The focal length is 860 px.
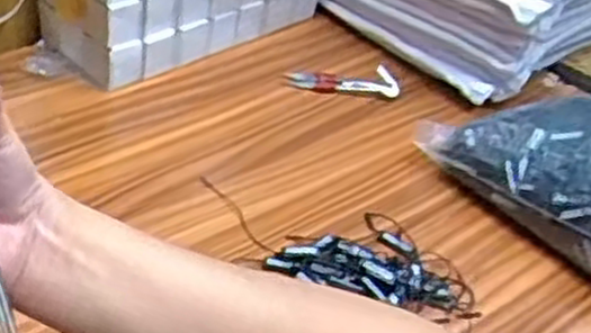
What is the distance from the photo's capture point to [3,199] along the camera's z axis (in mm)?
325

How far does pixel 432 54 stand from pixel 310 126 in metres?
0.157

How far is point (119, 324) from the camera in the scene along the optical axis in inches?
14.30

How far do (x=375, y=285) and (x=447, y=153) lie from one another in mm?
166

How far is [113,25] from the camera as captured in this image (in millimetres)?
746

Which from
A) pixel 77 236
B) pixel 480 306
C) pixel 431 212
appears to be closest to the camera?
pixel 77 236

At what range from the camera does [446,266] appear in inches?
26.27

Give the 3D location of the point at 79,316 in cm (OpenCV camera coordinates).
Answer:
(-9.1, 6.4, 35.8)

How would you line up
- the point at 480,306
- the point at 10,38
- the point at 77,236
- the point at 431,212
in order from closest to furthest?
1. the point at 77,236
2. the point at 480,306
3. the point at 431,212
4. the point at 10,38

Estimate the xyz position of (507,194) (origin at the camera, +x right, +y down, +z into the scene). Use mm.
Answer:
(161, 20, 709)

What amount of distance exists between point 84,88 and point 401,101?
0.301 m

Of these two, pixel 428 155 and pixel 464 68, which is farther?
pixel 464 68

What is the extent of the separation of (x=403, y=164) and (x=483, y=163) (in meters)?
0.070

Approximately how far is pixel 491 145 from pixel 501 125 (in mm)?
20

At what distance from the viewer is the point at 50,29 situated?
2.692 feet

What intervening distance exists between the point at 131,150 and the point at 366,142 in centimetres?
21.3

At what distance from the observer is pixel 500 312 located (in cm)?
64.3

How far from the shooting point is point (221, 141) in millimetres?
749

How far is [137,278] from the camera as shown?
36.6 cm

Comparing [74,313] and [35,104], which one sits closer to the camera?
[74,313]

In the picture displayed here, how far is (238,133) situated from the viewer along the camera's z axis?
2.512 ft

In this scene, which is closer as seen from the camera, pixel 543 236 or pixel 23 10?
pixel 543 236

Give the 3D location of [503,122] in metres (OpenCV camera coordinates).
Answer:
(0.168, -0.038, 0.744)
